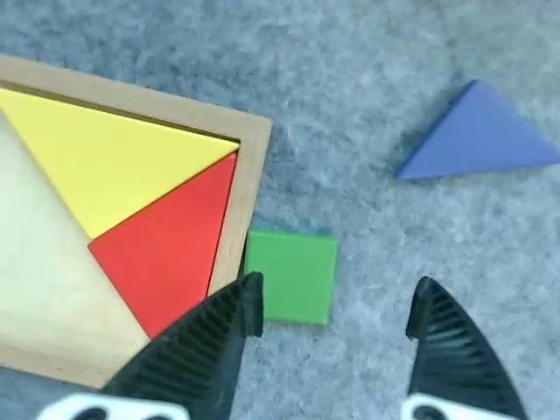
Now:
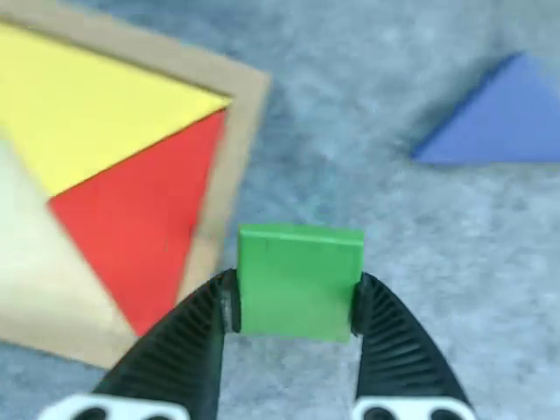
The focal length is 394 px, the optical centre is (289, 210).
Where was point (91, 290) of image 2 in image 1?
[126, 319]
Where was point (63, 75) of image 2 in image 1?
[99, 135]
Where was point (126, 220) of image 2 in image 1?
[155, 252]
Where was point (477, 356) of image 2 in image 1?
hidden
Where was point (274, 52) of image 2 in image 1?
[271, 100]
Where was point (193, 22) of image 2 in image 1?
[203, 83]
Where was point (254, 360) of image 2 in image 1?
[275, 374]
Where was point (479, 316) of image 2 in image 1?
[477, 314]
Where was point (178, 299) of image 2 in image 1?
hidden
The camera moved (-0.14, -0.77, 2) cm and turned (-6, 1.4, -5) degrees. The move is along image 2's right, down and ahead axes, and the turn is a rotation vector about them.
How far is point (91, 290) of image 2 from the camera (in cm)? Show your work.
Match in image 1: (126, 319)
Lens distortion: small
Without the rotation = (126, 319) rotated by (6, -1.4, 5) degrees = (111, 262)
Disparity in y = 262 − 290 = -28 px
Pixels from centre = 262 − 210 = 52 px
Depth = (focal length × move down − pixels from centre × move ahead) ÷ disparity = (394 × (-0.77) − 52 × 2) ÷ (-28) = (-303.38 − 104) ÷ (-28) = -407.38 ÷ (-28) = 14.5 cm
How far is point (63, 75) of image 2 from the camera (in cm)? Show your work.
Match in image 1: (99, 135)
Lens distortion: small
Without the rotation = (99, 135) rotated by (6, -1.4, 5) degrees = (91, 72)
Disparity in x = 91 − 63 = 28 px
Pixels from centre = 91 − 289 = -198 px
Depth = (focal length × move right − pixels from centre × move ahead) ÷ disparity = (394 × (-0.14) − (-198) × 2) ÷ 28 = (-55.16 − (-396)) ÷ 28 = 340.84 ÷ 28 = 12.2 cm
